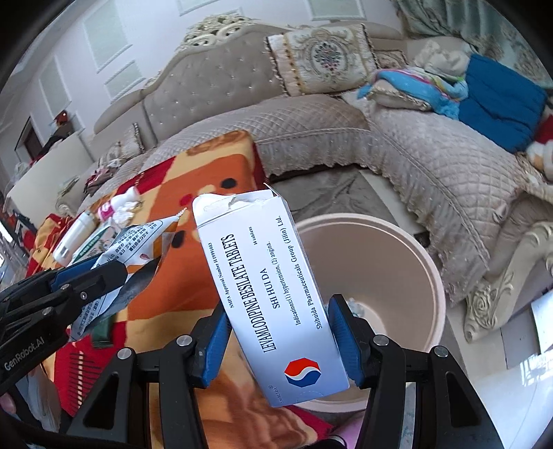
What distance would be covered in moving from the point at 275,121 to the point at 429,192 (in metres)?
0.755

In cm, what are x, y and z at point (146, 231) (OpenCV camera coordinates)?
(-8.8, -0.9, 12.2)

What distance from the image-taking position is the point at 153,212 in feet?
1.118

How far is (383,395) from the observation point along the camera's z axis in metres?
0.047

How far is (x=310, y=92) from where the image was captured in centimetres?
109.8

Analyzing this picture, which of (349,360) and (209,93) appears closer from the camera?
(349,360)

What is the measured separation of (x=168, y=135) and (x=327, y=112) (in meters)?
1.272

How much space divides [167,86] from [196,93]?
0.923 ft

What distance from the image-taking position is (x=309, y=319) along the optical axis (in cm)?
9.5

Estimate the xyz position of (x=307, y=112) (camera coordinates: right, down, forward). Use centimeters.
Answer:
(14.1, -64.6, 88.7)

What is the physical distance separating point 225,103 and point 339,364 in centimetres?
162.0

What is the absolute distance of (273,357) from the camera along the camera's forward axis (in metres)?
0.095

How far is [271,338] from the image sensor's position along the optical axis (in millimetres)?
95

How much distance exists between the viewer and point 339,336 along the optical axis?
9.2cm

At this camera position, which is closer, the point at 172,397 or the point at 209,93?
the point at 172,397

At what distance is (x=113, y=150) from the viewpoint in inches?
51.86

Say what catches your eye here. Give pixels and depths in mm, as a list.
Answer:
- white cardboard tablet box (263, 283): 98 mm
- round beige plastic bin (408, 263): 256 mm

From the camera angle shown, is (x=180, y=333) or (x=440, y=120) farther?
(x=440, y=120)
